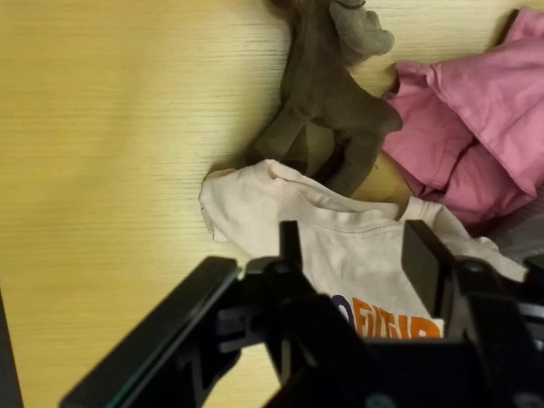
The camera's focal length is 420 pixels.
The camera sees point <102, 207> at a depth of 16.2 inches.
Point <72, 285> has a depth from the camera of 17.0 inches.
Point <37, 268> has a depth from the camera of 16.7 inches.
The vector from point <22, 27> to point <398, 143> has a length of 13.8 inches.
